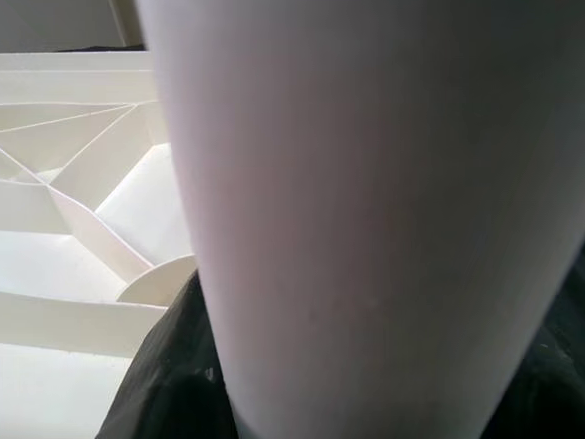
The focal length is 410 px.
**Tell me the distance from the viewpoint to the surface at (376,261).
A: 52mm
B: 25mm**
A: 52mm

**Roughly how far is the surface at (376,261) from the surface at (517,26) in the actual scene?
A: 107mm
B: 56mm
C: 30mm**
C: 30mm

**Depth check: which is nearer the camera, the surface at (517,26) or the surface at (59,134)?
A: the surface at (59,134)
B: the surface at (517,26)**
B: the surface at (517,26)

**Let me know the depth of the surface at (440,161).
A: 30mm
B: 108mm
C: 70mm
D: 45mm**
D: 45mm

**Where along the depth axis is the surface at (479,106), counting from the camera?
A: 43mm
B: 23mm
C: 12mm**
A: 43mm

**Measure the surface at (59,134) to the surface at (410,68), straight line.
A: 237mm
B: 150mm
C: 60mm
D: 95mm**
A: 237mm

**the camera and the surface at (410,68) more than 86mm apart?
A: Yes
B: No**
B: No

